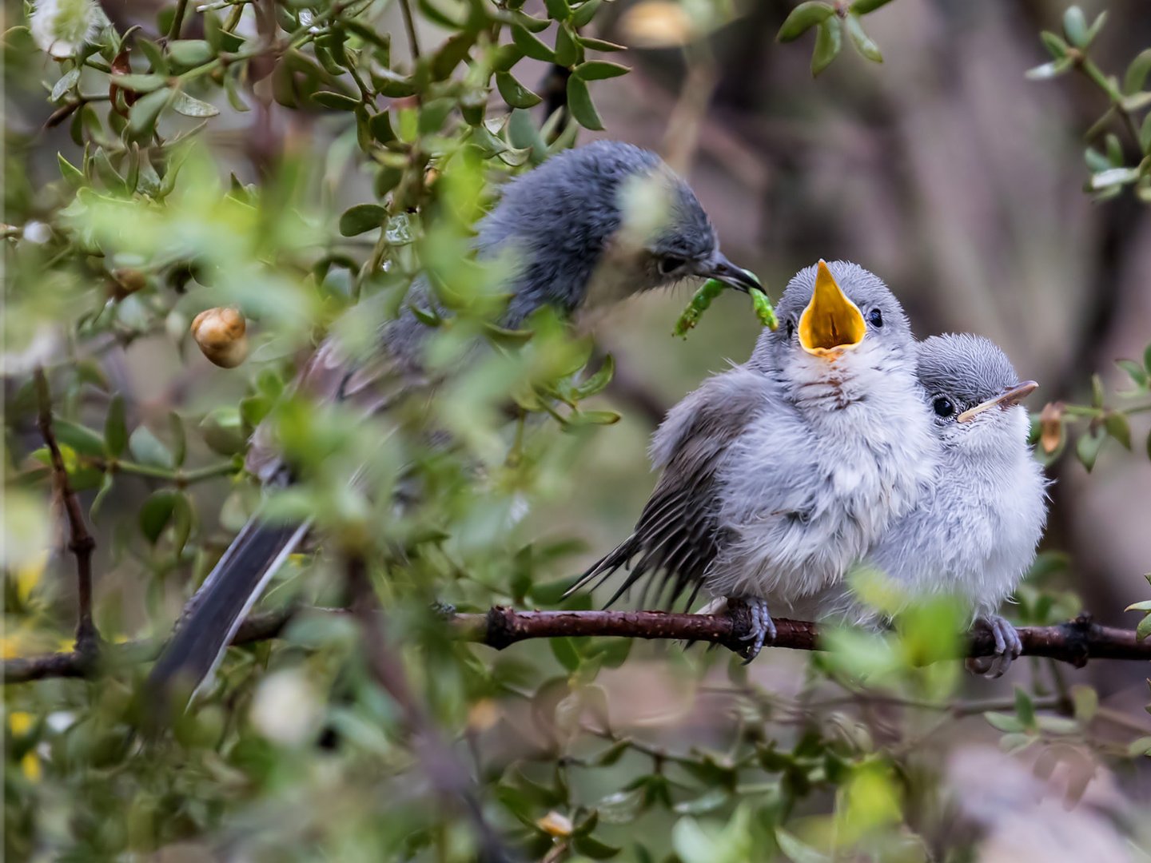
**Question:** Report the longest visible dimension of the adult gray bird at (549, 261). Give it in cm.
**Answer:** It measures roughly 10.2cm.

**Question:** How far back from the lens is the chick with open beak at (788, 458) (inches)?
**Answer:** Depth: 9.3in.

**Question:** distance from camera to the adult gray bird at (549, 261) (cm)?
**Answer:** The adult gray bird at (549, 261) sits about 25.7cm away.

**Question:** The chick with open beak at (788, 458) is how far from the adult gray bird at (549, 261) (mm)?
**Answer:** Just about 49mm.

